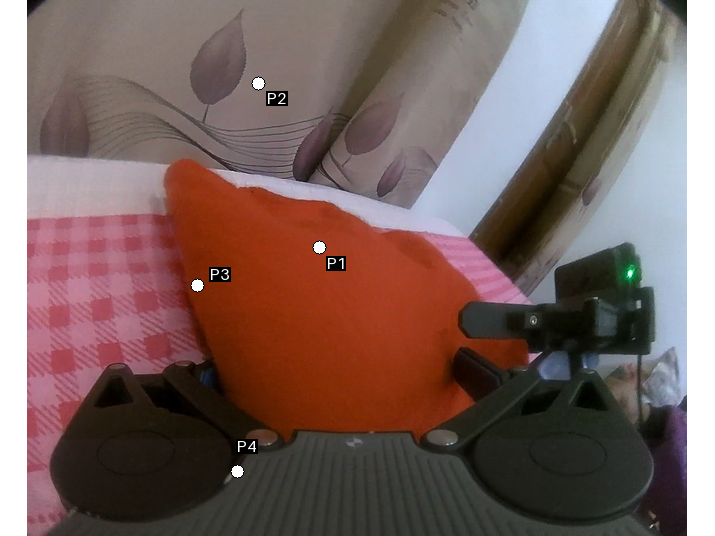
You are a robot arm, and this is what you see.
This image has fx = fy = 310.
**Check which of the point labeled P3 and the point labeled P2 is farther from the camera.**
the point labeled P2

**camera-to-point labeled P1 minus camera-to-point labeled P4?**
11.6 centimeters

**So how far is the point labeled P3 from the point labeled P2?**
22.9 centimeters

